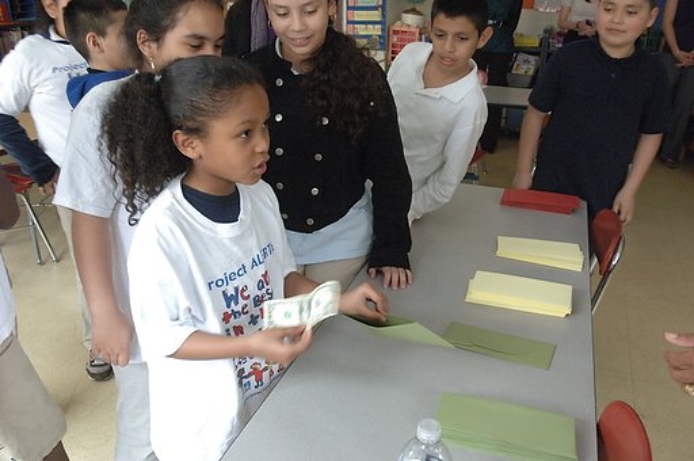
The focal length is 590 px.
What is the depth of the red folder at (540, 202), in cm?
200.4
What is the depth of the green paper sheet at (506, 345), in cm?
126.7
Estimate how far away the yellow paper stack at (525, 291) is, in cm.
143.3
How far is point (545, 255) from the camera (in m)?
1.64
